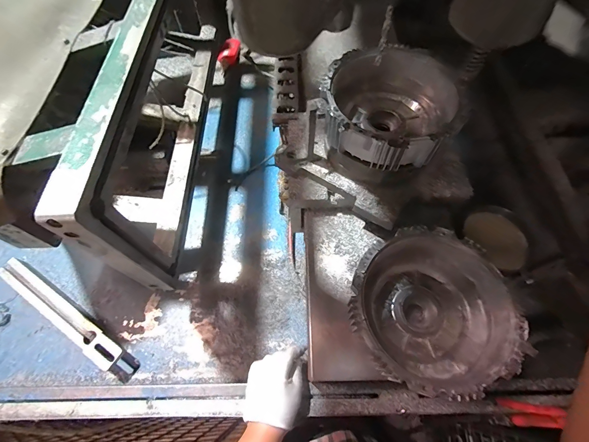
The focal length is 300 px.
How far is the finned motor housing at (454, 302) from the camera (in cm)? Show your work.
Edge pixels: (382, 241), (479, 397)
Real size ≈ 24.7 cm
Size in the image = √((479 - 382)² + (397 - 241)²) = 184 px
Depth = focal length · real size / size in the image = 300 · 24.7 / 184 = 40.3 cm
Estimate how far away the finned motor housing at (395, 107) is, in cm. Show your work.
Edge pixels: (326, 109), (469, 109)
Real size ≈ 21.6 cm
Size in the image = 469 - 326 = 143 px
Depth = focal length · real size / size in the image = 300 · 21.6 / 143 = 45.3 cm
